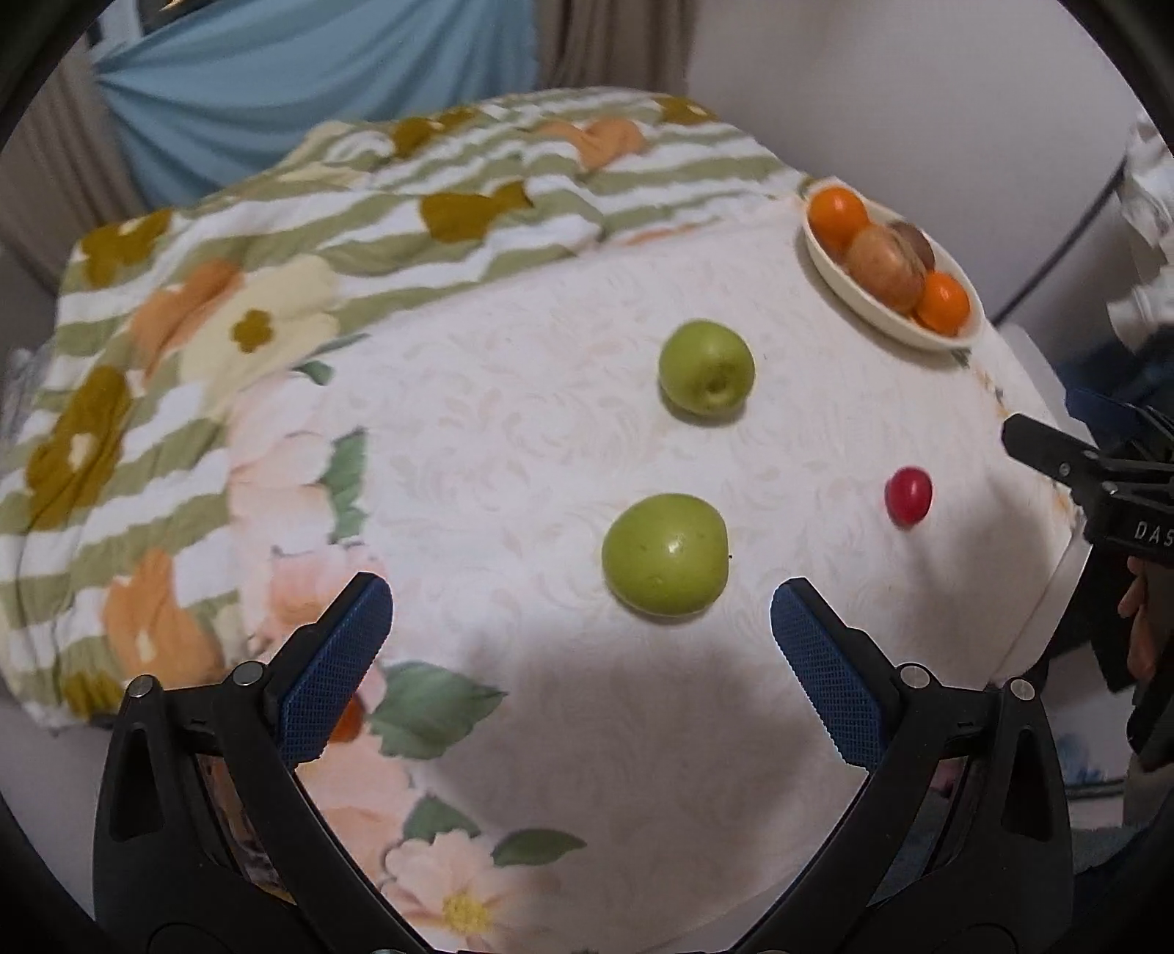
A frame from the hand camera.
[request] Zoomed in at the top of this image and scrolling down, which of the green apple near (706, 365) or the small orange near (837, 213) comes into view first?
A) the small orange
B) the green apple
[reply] A
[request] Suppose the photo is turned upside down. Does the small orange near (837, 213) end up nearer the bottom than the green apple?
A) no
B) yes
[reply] B
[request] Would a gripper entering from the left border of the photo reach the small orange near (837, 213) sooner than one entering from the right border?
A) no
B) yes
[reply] A
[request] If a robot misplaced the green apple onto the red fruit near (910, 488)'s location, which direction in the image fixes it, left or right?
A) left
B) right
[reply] A
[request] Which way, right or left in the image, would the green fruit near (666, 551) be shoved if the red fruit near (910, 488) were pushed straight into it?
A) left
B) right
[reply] A
